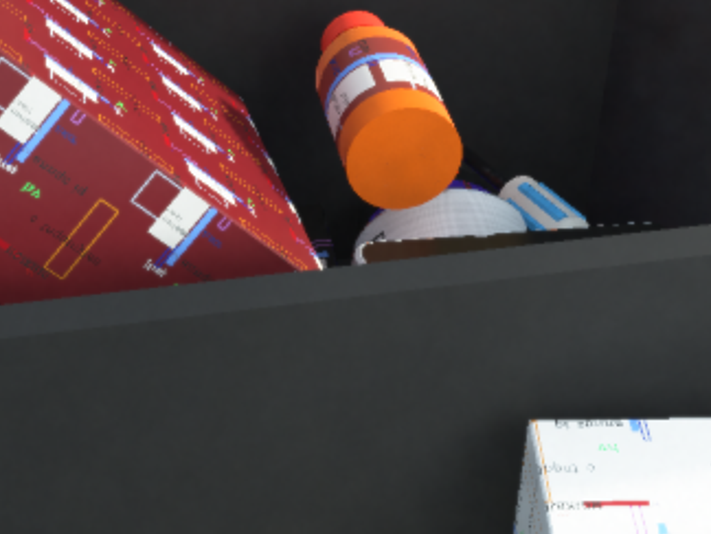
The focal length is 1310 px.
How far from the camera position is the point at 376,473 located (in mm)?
395

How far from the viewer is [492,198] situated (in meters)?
0.525

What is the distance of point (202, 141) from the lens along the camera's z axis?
46.1 cm

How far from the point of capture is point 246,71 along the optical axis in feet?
2.067

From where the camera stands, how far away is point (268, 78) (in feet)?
2.082

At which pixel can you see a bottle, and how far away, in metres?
(385,113), 0.488 metres

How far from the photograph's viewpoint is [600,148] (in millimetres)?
694

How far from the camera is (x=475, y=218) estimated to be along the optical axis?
0.513m

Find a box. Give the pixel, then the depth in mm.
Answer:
(34,126), 372 mm

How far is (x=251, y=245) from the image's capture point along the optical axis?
0.400 metres
